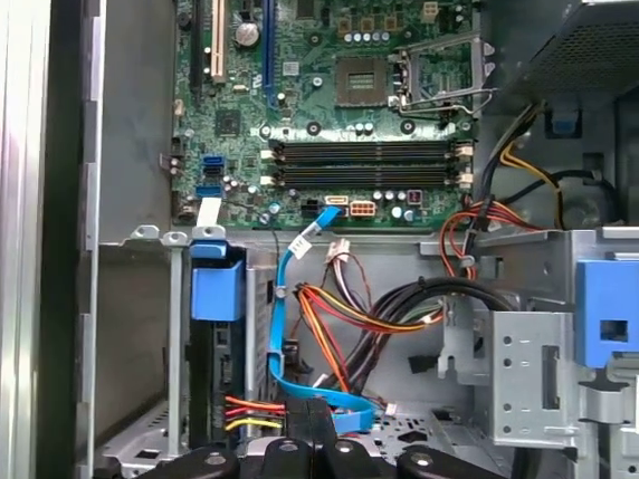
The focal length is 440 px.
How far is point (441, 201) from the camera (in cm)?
35.1
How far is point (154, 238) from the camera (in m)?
0.232
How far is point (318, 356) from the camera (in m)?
0.373
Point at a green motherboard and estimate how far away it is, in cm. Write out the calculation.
Location: (322, 95)
Edges: (175, 101), (473, 101)
Size in pixels = 473 − 175 = 298 px
Physical size ≈ 24.2 cm
Distance = focal length × physical size ÷ size in pixels = 440 × 24.2 ÷ 298 = 35.7 cm
